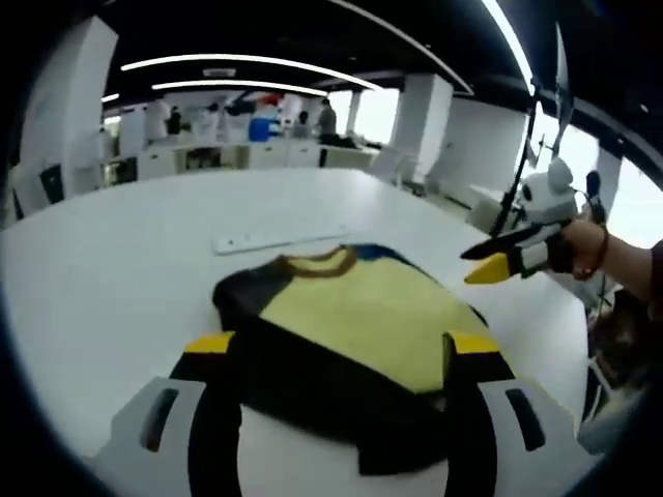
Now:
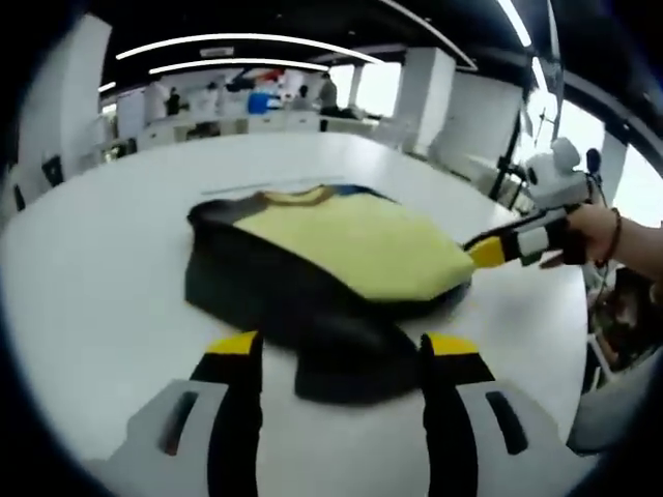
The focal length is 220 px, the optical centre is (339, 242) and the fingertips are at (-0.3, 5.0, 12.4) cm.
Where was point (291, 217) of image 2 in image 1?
[323, 296]
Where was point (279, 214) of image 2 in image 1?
[307, 291]
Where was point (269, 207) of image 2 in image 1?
[295, 279]
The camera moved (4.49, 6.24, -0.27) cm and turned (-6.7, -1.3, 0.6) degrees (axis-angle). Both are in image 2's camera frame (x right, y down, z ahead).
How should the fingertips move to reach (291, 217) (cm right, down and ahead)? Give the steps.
Match in image 1: (323, 296)
Lens distortion: small
With the camera's turn undone = (323, 296) rotated by (6.7, 1.3, -0.6) degrees = (329, 269)
Shift in y = 269 − 217 = 52 px
Pixels from centre = 269 − 242 = 27 px
Depth = (focal length × move down − pixels from centre × move ahead) / shift = (220 × 6.24 − 27 × (-0.27)) / 52 = (1372.8 − (-7.29)) / 52 = 1380.09 / 52 = 26.5 cm
Right of the camera = (x − centre x) × depth / focal length = (291 − 339) × 26.5 / 220 = -5.8 cm
Down from the camera = (y − centre y) × depth / focal length = (217 − 242) × 26.5 / 220 = -3.0 cm
Offset = (right, down, depth) − fingertips = (-5.8, -3.0, 26.5) − (-0.3, 5.0, 12.4) = (-5.5, -8.0, 14.1) cm
Between the fingers? no
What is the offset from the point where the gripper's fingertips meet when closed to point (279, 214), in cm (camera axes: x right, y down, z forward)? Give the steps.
Match in image 1: (307, 291)
Lens distortion: small
With the camera's turn undone = (307, 291) rotated by (6.7, 1.3, -0.6) degrees = (313, 265)
Shift in y = 265 − 214 = 51 px
Pixels from centre = 265 − 242 = 23 px
Depth = (focal length × move down − pixels from centre × move ahead) / shift = (220 × 6.24 − 23 × (-0.27)) / 51 = (1372.8 − (-6.21)) / 51 = 1379.01 / 51 = 27.0 cm
Right of the camera ≈ -7.7 cm
Down from the camera ≈ -3.5 cm
Offset = (right, down, depth) − fingertips = (-7.7, -3.5, 27.0) − (-0.3, 5.0, 12.4) = (-7.4, -8.5, 14.6) cm
Between the fingers? no
